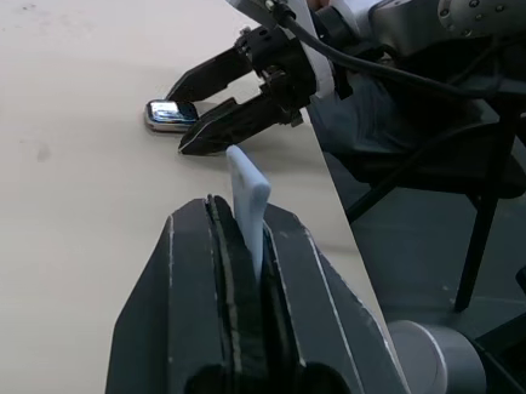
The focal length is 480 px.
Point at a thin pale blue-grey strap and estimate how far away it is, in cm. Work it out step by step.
Position in the image: (249, 198)
Opposite edges: (246, 156), (260, 270)
Size in the image = √((260 - 246)² + (270 - 156)²) = 115 px
True size ≈ 1.8 cm
Depth = focal length · true size / size in the image = 480 · 1.8 / 115 = 7.5 cm
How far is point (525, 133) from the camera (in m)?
0.91
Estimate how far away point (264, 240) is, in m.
0.07
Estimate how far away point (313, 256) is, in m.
0.07
